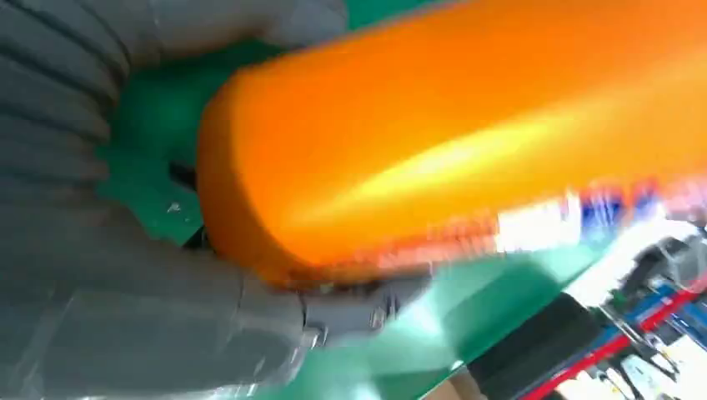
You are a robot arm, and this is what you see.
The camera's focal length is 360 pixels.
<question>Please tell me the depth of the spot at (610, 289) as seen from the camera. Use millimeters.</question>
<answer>roughly 1001 millimeters</answer>
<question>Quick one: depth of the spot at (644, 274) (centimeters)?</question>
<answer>roughly 90.8 centimeters</answer>
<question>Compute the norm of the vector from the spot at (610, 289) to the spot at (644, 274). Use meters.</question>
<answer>roughly 0.113 meters</answer>
